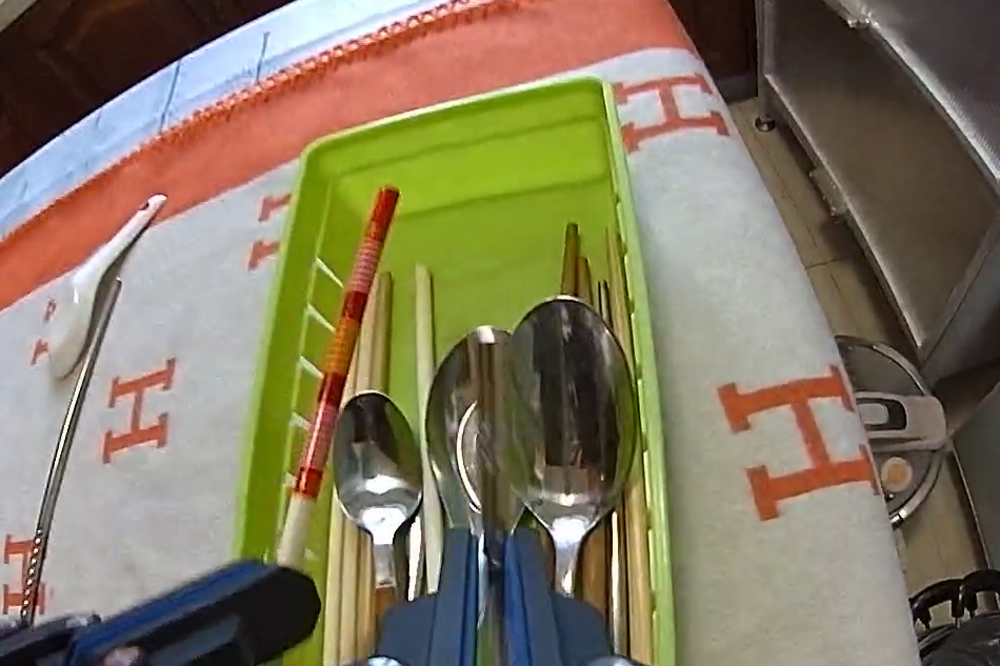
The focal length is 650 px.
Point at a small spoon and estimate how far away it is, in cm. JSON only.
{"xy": [377, 455], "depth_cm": 19.5}
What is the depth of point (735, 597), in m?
0.16
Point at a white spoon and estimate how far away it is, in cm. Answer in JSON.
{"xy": [66, 331], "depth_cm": 29.1}
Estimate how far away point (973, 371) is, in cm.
66.0
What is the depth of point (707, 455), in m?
0.18
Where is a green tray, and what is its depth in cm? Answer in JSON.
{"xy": [494, 175], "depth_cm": 23.9}
